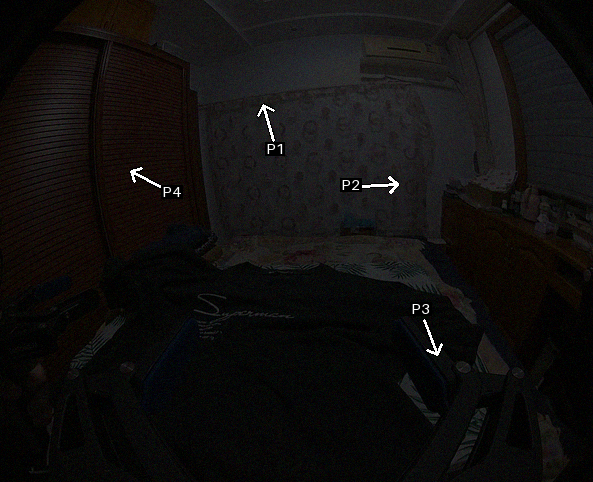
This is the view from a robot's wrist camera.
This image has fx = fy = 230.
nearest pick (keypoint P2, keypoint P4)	Keypoint P4
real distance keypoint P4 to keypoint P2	2.10 m
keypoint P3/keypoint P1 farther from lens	Keypoint P1
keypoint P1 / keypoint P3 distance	2.50 m
